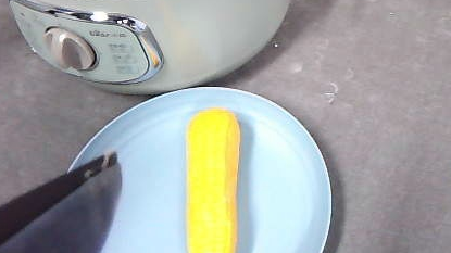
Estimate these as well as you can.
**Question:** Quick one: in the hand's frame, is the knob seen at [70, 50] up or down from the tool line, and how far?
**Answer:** It's 4.3 cm down in the gripper's frame.

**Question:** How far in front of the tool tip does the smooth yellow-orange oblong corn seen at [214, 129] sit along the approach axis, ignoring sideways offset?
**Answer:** Roughly 21.4 cm.

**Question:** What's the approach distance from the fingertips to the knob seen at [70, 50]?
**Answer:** Still 22.4 cm.

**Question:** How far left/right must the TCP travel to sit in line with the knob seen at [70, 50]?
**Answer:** Best guess: 16.2 cm left.

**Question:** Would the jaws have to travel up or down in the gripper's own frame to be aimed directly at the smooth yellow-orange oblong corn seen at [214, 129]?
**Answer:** Go down.

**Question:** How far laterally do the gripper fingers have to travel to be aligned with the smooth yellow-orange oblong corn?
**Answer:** For the smooth yellow-orange oblong corn: 6.0 cm left.

